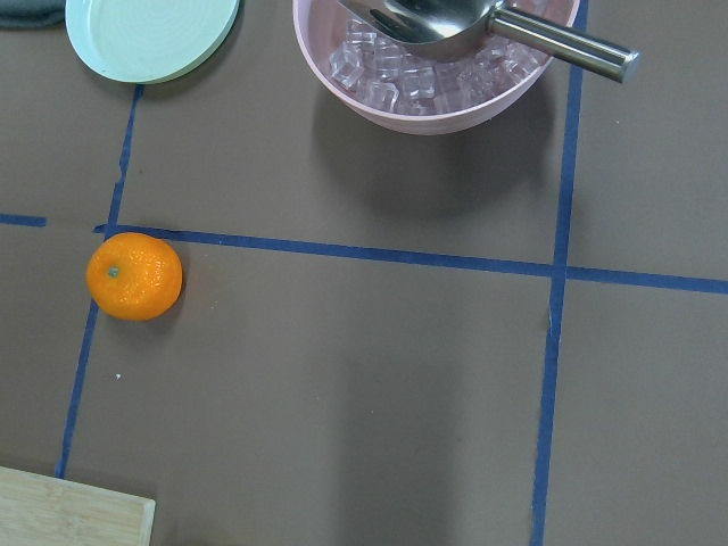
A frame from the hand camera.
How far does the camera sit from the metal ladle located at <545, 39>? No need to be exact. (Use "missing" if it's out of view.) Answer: approximately 13 inches
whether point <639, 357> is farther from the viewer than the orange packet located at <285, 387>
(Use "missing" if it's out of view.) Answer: missing
